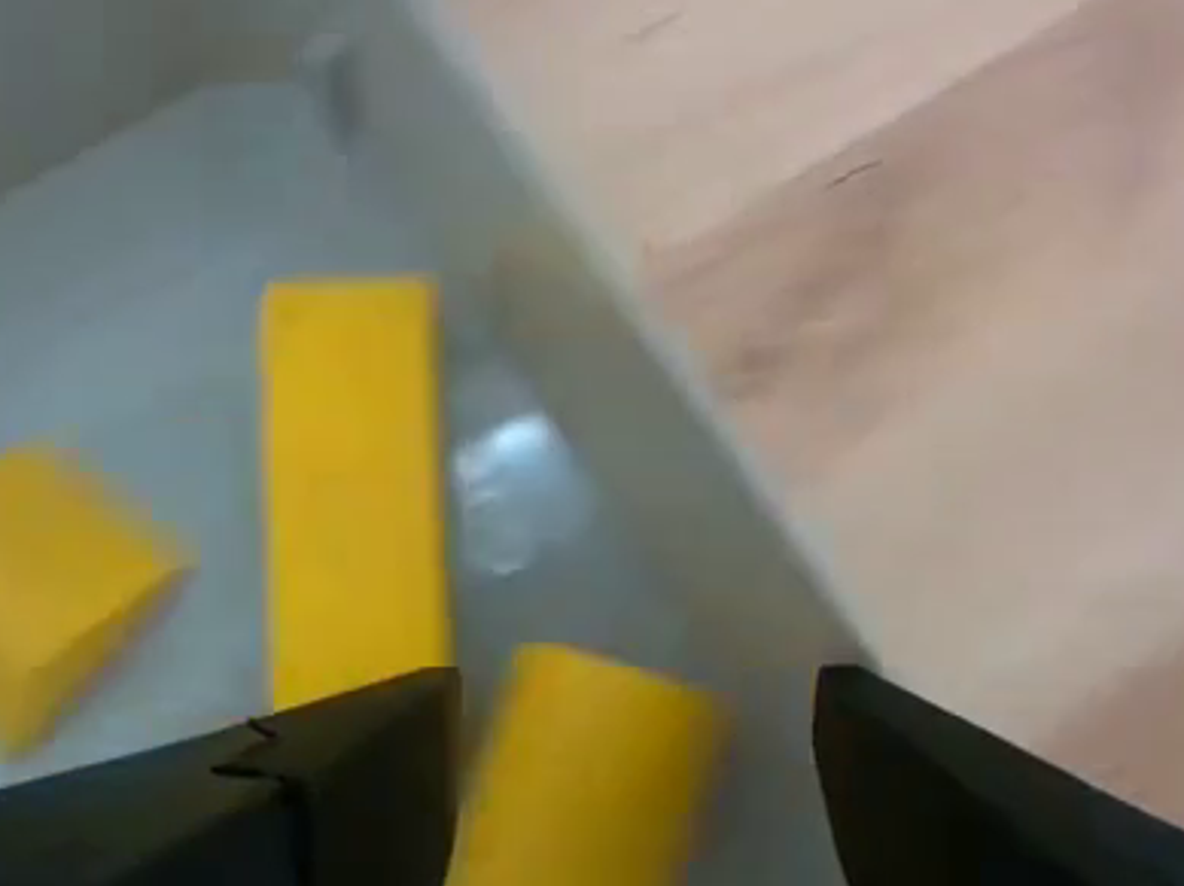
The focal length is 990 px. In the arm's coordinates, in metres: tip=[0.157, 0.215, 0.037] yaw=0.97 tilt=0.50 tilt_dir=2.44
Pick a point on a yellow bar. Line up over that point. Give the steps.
Yellow bar: at (558, 854)
Spot straight below the gripper: (628, 711)
Offset right in the picture ≈ -0.009 m
Offset up in the picture ≈ -0.017 m
Picture right, in the arm's axes = (cos(yaw), sin(yaw)) = (cos(0.97), sin(0.97)) = (0.565, 0.825)
Picture up, in the arm's axes = (-sin(yaw), cos(yaw)) = (-0.825, 0.565)
Move = offset right * picture right + offset up * picture up = -0.009 * (0.565, 0.825) + (-0.017) * (-0.825, 0.565) = (0.009, -0.017) m
Goal = tip + move = (0.157, 0.215) + (0.009, -0.017) = (0.166, 0.198) m
Distance to move = sqrt(0.009^2 + (-0.017)^2) = 0.019 m
Lined up already (within 0.02 m)? 0.019 < 0.02, so yes
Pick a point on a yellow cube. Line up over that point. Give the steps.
Yellow cube: at (10, 580)
Spot straight below the gripper: (628, 711)
Offset right in the picture ≈ -0.083 m
Offset up in the picture ≈ 0.017 m
Picture right, in the arm's axes = (cos(yaw), sin(yaw)) = (cos(0.97), sin(0.97)) = (0.565, 0.825)
Picture up, in the arm's axes = (-sin(yaw), cos(yaw)) = (-0.825, 0.565)
Move = offset right * picture right + offset up * picture up = -0.083 * (0.565, 0.825) + 0.017 * (-0.825, 0.565) = (-0.061, -0.059) m
Goal = tip + move = (0.157, 0.215) + (-0.061, -0.059) = (0.096, 0.156) m
Distance to move = sqrt((-0.061)^2 + (-0.059)^2) = 0.085 m
Lined up already (within 0.02 m)? 0.085 >= 0.02, so no
